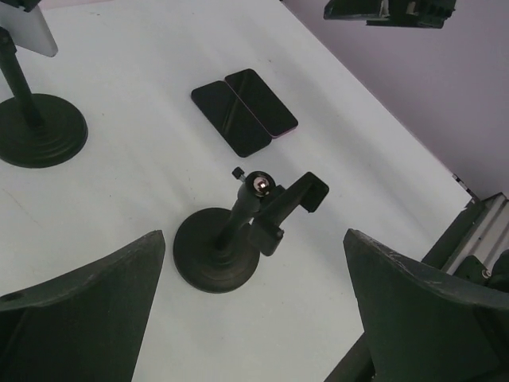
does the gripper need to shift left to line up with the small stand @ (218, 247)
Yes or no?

Yes

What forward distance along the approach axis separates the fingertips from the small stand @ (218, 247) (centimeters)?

11.4 centimeters

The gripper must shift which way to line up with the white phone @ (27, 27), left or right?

Left

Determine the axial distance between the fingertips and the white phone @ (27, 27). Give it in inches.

8.6 inches

